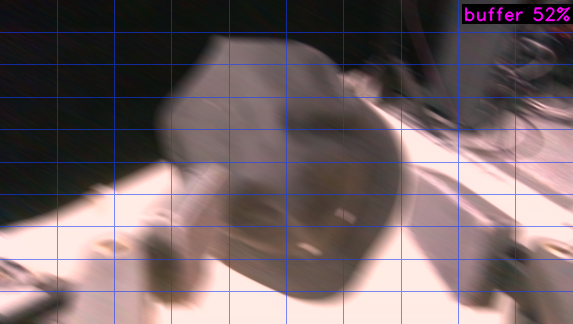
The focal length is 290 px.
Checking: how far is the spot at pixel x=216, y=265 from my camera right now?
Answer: about 0.382 m
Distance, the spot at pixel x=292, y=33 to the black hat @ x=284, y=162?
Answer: about 1.130 m
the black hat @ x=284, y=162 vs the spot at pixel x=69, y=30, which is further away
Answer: the spot at pixel x=69, y=30
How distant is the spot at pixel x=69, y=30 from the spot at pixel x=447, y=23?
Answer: about 1.327 m
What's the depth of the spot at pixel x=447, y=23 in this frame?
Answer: about 1.166 m
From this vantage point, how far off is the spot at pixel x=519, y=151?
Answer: about 1.259 m
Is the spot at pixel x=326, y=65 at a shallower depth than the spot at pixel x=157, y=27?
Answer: yes
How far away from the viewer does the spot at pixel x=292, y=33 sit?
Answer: about 1.194 m
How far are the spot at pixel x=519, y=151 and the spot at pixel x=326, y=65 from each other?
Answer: about 1.415 m
